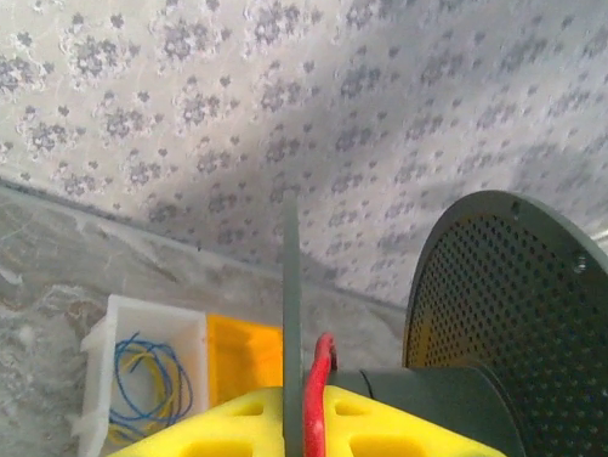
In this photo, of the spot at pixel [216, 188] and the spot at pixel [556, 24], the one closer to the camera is the spot at pixel [556, 24].
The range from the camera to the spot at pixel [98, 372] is 18.7 inches.
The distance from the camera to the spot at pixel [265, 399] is 3.2 inches.
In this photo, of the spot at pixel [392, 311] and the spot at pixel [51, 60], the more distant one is the spot at pixel [392, 311].
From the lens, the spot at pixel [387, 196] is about 27.5 inches away.
